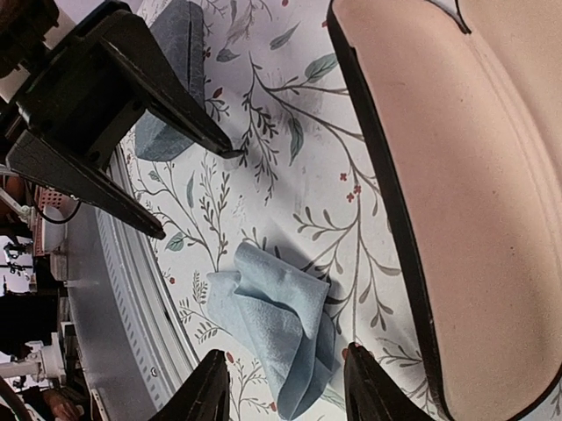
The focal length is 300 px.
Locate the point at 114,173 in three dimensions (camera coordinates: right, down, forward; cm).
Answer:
(-22.9, -4.8, 36.4)

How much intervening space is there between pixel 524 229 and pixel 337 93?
0.107 meters

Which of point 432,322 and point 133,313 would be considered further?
point 133,313

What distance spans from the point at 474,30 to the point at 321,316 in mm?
147

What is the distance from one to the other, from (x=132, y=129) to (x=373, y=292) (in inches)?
13.33

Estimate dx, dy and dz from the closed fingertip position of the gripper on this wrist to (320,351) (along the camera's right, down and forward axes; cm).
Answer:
(1.8, 1.9, 4.3)

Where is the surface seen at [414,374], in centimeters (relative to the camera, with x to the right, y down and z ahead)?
(5.6, 7.1, 10.5)

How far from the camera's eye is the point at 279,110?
169 millimetres

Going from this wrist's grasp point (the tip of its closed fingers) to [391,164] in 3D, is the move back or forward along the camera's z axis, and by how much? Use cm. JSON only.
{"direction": "back", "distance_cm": 2.3}

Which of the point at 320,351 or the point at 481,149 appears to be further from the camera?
the point at 320,351

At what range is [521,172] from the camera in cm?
8.6

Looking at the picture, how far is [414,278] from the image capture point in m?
0.067

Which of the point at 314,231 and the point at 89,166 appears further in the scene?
the point at 314,231

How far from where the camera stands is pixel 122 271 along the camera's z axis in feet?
1.017

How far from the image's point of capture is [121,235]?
0.324 m

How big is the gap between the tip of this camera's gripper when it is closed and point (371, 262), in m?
0.057

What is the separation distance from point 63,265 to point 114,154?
45.4cm

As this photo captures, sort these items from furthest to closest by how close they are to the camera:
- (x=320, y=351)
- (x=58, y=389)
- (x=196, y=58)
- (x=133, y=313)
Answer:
(x=58, y=389) > (x=133, y=313) > (x=196, y=58) > (x=320, y=351)

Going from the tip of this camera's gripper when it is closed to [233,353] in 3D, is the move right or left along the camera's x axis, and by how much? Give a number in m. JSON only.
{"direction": "left", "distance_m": 0.034}

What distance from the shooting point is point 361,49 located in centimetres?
8.3

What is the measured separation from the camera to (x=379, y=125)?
7.4 cm

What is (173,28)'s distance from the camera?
0.216 meters

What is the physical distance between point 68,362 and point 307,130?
2.967 feet

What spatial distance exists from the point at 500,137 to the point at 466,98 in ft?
0.066

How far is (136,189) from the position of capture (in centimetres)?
30.2

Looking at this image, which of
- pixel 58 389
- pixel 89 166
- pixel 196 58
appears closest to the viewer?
pixel 89 166

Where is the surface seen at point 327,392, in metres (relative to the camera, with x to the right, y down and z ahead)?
(0.023, 0.093, 0.131)
